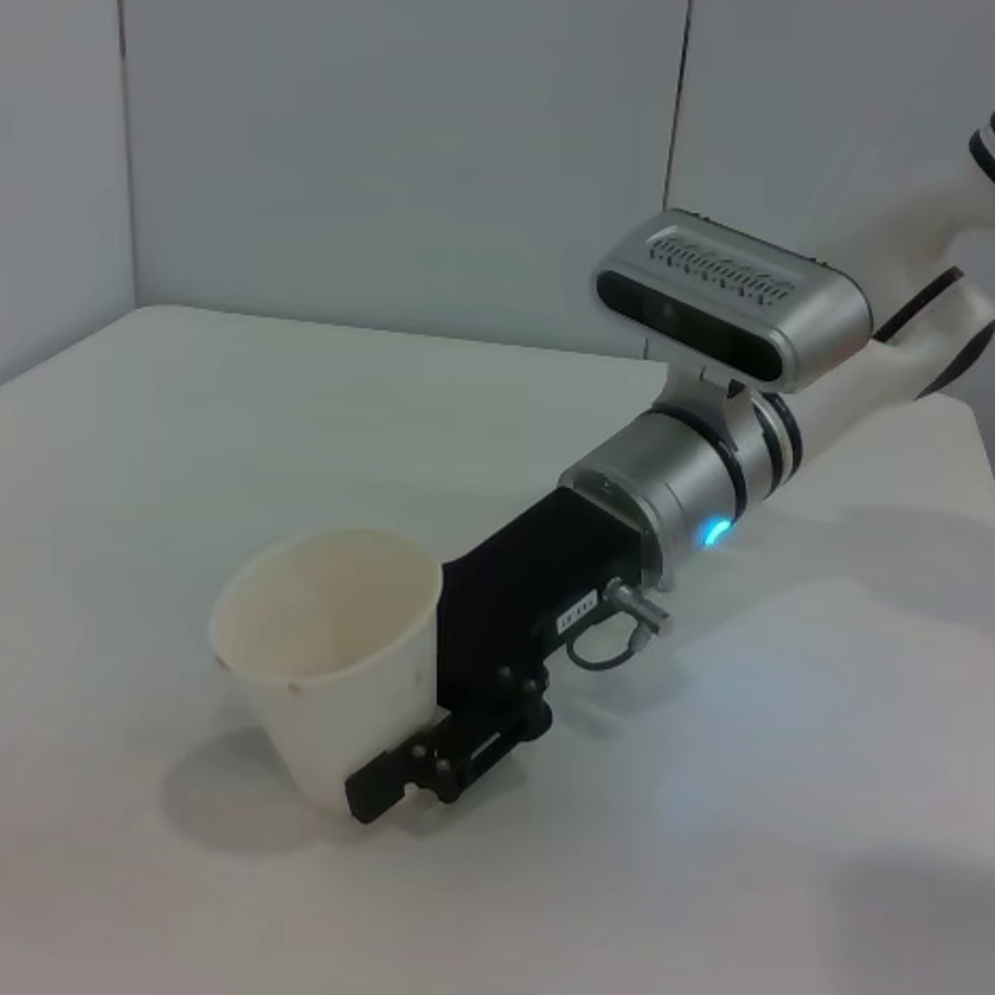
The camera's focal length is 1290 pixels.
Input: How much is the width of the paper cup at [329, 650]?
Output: 2.7 inches.
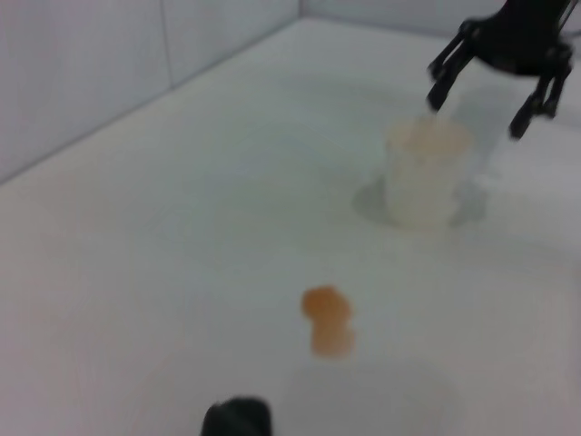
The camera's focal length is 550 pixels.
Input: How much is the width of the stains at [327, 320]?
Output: 1.2 inches.
